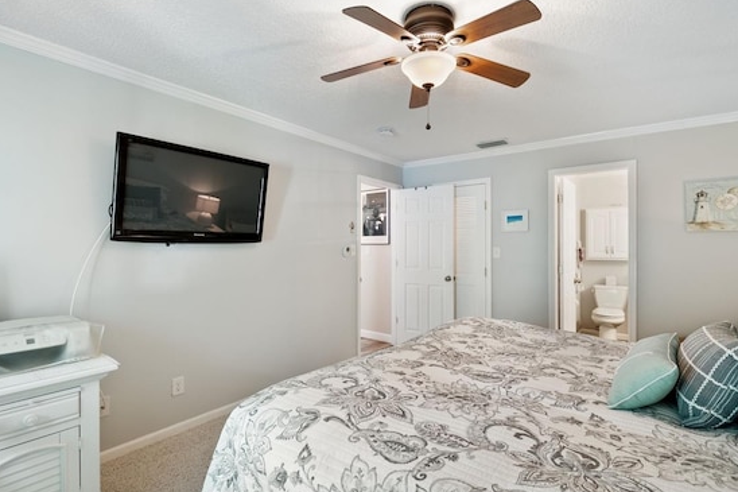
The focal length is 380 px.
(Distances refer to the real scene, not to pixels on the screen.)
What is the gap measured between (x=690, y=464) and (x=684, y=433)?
0.74 ft

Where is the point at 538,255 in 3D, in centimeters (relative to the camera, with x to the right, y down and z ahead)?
(177, 10, 389)

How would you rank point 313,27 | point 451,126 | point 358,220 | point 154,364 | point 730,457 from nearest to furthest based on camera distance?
1. point 730,457
2. point 313,27
3. point 154,364
4. point 451,126
5. point 358,220

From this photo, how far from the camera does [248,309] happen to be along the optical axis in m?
3.12

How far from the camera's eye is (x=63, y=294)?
220cm

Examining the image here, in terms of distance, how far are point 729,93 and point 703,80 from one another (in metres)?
0.43

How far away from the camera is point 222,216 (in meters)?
2.83

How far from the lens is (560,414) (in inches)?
52.1

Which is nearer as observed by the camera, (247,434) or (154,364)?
(247,434)

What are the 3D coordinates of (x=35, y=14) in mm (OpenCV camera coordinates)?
(-1572, -1096, 1851)

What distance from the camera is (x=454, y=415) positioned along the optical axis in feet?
4.30

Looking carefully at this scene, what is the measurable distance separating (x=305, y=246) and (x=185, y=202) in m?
1.23

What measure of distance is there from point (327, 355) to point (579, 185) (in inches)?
164

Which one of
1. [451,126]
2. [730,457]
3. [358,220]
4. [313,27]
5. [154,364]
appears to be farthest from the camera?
[358,220]

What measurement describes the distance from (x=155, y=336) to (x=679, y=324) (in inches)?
164

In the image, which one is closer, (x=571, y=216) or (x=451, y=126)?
(x=451, y=126)

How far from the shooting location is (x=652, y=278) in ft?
10.8

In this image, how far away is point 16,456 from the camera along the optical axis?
1566 mm

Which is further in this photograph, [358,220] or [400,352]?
[358,220]

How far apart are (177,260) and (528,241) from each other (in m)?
3.29

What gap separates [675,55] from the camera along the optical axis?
6.79ft

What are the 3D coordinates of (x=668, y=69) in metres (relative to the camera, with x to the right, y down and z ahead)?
(1.82, -1.07, 2.23)

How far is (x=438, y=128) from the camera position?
346 cm
